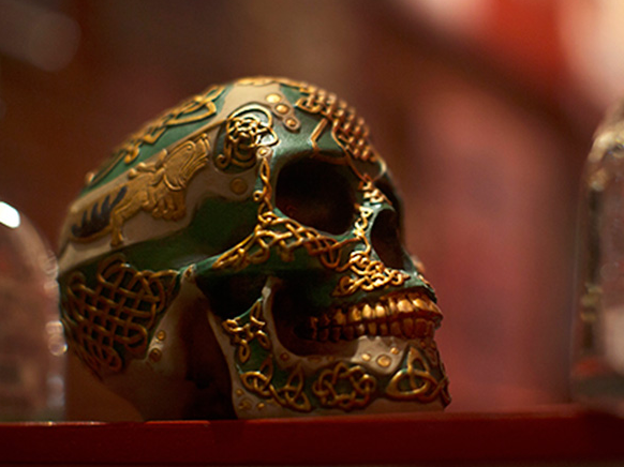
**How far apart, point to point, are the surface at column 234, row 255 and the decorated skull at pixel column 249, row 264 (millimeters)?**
Just about 7 millimeters.

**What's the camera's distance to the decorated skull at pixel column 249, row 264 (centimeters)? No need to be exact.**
Roughly 51 centimeters from the viewpoint.

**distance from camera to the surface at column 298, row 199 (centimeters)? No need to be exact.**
The depth is 54 centimeters.

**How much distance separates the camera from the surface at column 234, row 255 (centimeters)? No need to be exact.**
Estimated at 51 centimeters.

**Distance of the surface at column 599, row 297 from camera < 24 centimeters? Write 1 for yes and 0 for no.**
0

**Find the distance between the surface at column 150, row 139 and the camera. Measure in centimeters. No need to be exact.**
Depth: 56 centimeters.

